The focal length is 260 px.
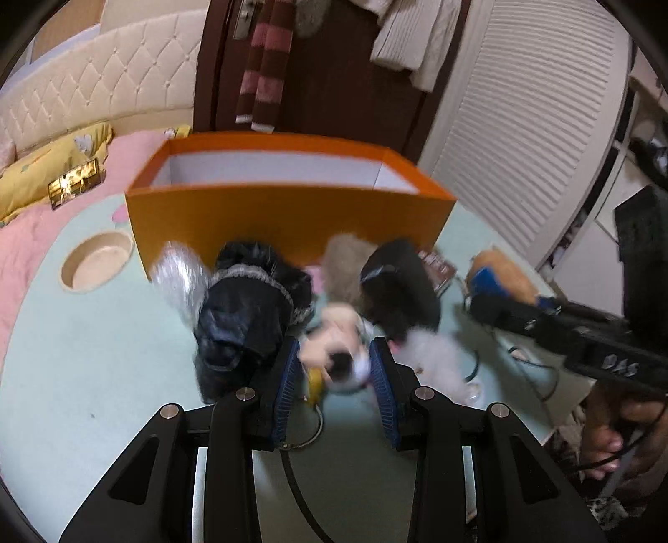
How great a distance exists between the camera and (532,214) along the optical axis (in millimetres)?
462

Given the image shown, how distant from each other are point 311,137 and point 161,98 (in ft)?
2.207

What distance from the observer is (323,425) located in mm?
114

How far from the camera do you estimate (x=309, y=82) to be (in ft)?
1.910

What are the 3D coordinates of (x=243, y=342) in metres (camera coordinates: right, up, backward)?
(-0.033, -0.023, -0.090)

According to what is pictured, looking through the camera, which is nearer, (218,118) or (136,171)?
(136,171)

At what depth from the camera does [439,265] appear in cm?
19.6

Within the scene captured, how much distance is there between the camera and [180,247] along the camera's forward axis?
12.7 centimetres

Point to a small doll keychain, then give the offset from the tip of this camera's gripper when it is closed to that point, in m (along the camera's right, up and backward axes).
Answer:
[334, 355], offset (0.001, 0.003, 0.028)

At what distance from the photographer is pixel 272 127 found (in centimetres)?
58.9

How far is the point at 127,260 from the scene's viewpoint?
15.3 cm

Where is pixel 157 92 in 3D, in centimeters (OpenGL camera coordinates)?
(-51.6, 55.2, -47.2)

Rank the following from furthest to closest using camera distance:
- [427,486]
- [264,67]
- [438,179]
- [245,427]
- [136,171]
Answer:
[438,179], [264,67], [136,171], [245,427], [427,486]

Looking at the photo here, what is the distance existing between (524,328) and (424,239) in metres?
0.132

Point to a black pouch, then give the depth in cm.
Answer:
(242, 317), 9.6 cm

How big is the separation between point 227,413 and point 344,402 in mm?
76

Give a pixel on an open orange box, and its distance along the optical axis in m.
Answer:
[289,217], 0.154 m

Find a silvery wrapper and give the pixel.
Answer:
(183,280)

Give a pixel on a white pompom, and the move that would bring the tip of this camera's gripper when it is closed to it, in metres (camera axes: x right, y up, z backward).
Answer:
(439, 355), offset (0.055, -0.004, 0.011)

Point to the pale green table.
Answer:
[83,376]

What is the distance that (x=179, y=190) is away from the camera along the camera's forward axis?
11.4 centimetres

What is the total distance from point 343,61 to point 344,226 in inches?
27.64
